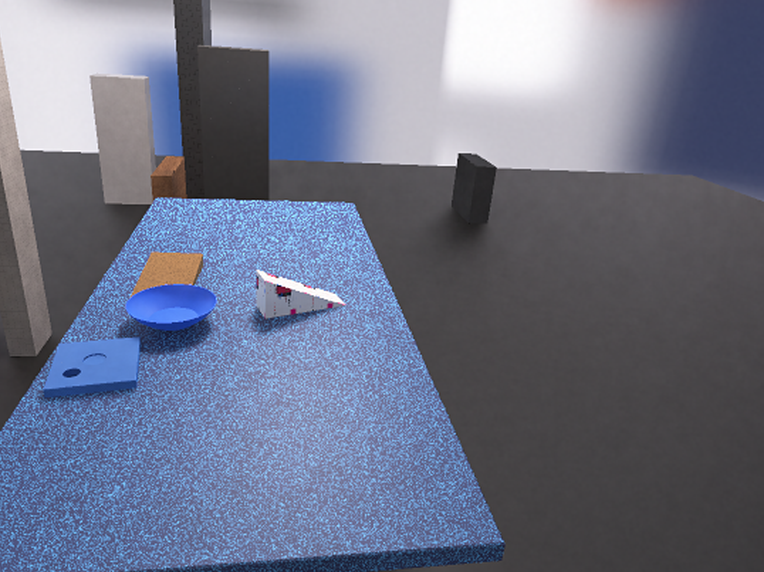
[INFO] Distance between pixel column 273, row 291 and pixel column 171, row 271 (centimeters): 28.8 centimeters
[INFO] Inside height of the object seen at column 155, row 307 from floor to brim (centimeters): 3.4 centimeters
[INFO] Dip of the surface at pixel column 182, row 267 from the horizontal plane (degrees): 9 degrees
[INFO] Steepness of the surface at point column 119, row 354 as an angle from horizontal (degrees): 0 degrees
